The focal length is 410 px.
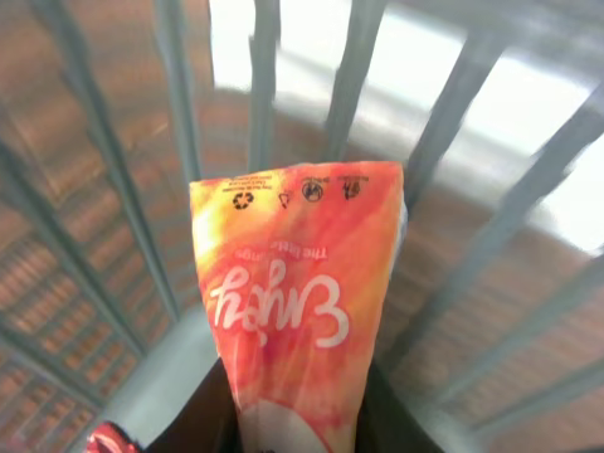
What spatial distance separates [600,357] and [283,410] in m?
0.16

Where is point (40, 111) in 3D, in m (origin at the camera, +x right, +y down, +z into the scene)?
(-0.086, -0.038, 0.132)

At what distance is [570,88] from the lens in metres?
0.12

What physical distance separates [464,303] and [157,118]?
0.540ft

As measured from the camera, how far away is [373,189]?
0.08 m

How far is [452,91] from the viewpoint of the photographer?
13.6 cm

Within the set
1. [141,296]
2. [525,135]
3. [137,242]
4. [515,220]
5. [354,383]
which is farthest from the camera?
[141,296]

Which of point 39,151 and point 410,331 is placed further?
point 410,331

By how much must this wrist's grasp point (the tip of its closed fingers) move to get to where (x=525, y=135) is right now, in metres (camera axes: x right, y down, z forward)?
(0.075, -0.063, 0.037)

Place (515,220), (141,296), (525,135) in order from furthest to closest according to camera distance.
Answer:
(141,296) > (515,220) > (525,135)

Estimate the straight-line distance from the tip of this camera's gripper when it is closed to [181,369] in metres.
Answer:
0.19

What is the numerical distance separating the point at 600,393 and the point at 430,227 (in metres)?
0.10

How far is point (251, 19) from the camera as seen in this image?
153 millimetres

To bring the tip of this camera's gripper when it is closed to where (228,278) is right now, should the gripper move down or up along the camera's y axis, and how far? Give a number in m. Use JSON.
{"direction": "up", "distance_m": 0.024}

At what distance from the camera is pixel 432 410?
0.27 metres

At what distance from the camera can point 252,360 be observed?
0.07 m

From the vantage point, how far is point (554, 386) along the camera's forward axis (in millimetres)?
196

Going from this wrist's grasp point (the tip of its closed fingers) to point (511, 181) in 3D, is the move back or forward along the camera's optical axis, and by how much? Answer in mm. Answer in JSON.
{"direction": "forward", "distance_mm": 49}

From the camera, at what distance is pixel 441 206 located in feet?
0.55

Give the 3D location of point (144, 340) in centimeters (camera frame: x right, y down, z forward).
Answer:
(-9.9, 7.1, 25.2)

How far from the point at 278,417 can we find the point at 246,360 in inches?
0.43

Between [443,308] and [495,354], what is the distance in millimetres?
35

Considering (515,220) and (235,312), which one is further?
(515,220)

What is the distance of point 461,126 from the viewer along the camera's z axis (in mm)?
141

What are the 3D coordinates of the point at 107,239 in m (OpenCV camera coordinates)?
(-0.090, 0.006, 0.186)

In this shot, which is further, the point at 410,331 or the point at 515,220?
the point at 410,331

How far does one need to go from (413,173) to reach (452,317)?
0.284 ft
